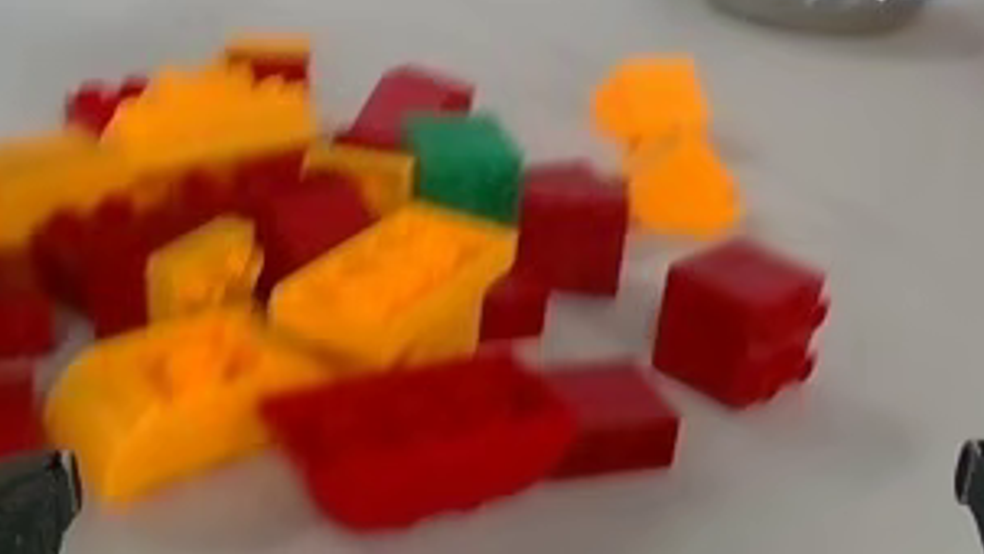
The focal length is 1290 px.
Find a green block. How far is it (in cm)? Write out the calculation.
Location: (467, 161)
Endpoints: (415, 169), (519, 169)
Size in pixels = 519 - 415 = 104 px
Physical size ~ 3.1 cm
Distance = focal length * physical size / size in pixels = 1290 * 3.1 / 104 = 38.5 cm
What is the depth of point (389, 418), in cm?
27.4
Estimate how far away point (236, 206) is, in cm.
34.9
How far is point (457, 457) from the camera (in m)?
0.27
